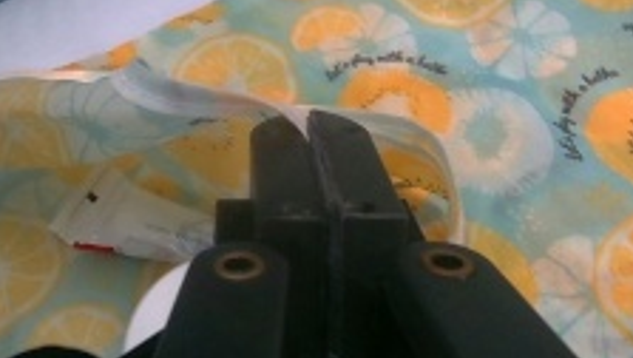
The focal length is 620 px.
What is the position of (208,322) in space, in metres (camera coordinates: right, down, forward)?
(-0.011, 0.014, 0.062)

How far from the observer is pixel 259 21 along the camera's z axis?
0.906 ft

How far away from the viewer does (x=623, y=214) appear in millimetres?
222

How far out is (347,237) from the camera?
0.079 meters

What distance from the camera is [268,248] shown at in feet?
0.243

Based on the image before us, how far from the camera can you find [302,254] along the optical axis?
0.266 feet

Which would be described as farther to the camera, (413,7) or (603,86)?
(413,7)

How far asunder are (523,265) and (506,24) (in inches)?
4.27

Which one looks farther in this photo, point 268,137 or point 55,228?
point 55,228

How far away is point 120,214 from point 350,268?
0.159 metres

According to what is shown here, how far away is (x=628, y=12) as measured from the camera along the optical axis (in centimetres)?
26.0

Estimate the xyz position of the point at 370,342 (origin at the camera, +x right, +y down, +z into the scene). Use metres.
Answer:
(0.007, 0.021, 0.082)

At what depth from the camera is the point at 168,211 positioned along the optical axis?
0.216m

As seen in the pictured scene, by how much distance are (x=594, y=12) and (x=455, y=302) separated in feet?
0.773

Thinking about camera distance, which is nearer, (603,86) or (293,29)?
(603,86)

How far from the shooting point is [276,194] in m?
0.085

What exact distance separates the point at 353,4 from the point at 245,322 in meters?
0.238

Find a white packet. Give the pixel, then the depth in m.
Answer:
(117, 217), 0.221 m
